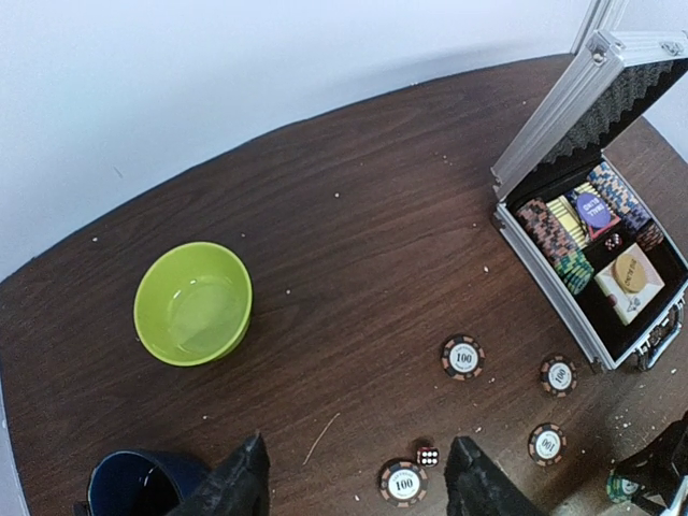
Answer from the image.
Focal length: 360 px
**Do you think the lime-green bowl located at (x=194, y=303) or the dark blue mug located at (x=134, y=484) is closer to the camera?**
dark blue mug

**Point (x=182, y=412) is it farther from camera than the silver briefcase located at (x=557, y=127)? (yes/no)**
Yes.

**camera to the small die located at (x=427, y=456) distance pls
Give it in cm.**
27.5

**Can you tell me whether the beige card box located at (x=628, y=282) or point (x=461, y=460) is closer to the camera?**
point (x=461, y=460)

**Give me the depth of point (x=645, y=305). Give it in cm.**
30.7

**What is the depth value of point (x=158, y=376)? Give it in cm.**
30.7

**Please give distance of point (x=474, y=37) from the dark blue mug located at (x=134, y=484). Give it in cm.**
70.2

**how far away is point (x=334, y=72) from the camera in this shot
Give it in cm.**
41.9

